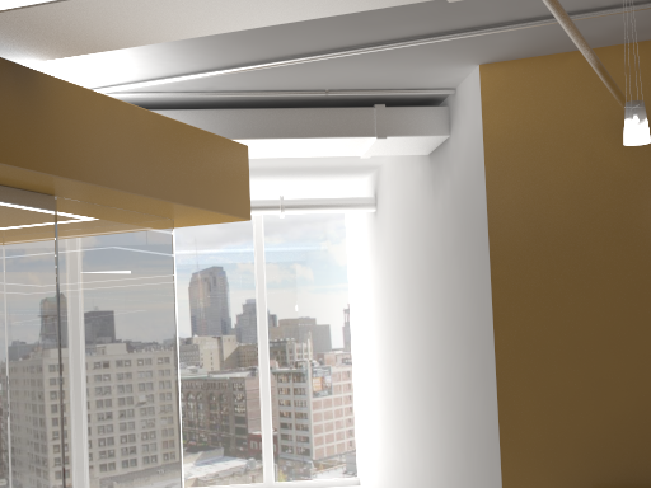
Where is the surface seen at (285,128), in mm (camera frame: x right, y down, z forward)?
(-384, -1103, 10922)

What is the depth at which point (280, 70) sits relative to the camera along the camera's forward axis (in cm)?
993

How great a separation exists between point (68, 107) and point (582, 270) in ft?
14.5

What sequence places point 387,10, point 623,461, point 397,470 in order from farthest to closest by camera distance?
point 397,470 → point 623,461 → point 387,10

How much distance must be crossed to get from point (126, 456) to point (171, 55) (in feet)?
10.8

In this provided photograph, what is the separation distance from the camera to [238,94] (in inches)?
418

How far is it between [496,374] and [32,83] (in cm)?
460

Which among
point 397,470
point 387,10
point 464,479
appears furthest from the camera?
point 397,470

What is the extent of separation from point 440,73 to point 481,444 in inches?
134

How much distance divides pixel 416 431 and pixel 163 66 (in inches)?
222

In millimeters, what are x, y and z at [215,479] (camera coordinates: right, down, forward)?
(-1694, 3634, 17243)

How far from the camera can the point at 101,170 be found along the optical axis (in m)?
8.25

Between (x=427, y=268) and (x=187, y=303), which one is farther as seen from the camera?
(x=187, y=303)

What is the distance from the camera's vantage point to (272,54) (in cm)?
940

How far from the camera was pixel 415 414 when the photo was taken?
43.2 feet

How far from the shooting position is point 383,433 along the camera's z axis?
1530 cm

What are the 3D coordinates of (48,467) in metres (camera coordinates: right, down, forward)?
(-2.01, 1.63, 8.18)

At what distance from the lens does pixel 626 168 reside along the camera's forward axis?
9.45 m

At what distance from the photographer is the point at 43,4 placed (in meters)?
6.49

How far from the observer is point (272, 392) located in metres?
17.5

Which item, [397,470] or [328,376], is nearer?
[397,470]

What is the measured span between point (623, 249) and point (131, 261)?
4112mm

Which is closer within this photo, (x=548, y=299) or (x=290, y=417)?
(x=548, y=299)
